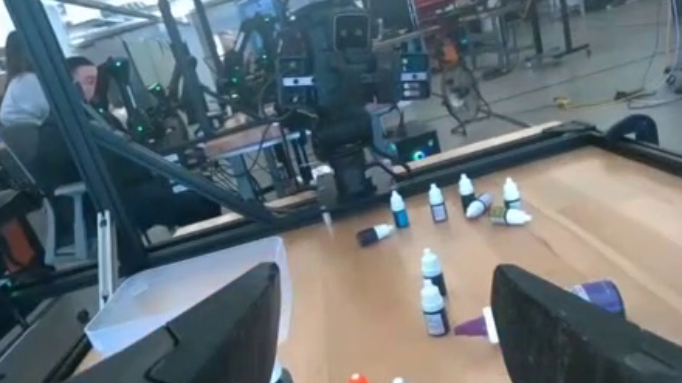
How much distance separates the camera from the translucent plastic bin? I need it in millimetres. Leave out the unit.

562

